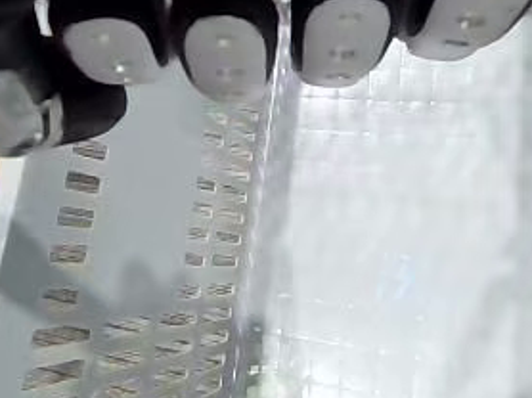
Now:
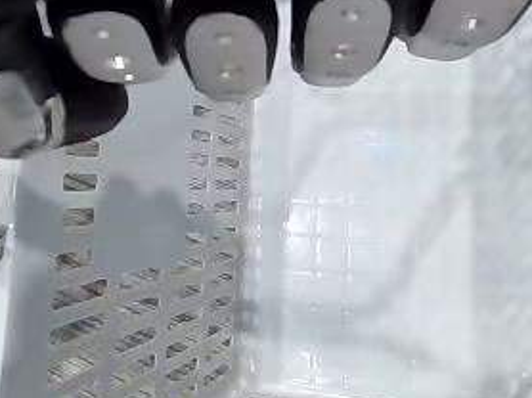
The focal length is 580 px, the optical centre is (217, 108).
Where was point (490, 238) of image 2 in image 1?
[433, 305]
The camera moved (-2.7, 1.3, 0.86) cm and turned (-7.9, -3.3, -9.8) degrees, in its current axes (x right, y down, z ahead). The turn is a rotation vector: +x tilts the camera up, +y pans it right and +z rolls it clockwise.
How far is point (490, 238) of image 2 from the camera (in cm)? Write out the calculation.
Match in image 1: (433, 305)
Lens distortion: small
With the camera's turn undone = (433, 305) rotated by (7.9, 3.3, 9.8) degrees = (432, 258)
Shift in x = 432 - 490 = -58 px
Pixels from centre = 432 - 217 = 215 px
Depth = (focal length * move right - pixels from centre * move ahead) / shift = (580 * (-2.7) - 215 * 0.86) / (-58) = (-1566 - 184.9) / (-58) = -1750.9 / (-58) = 30.2 cm
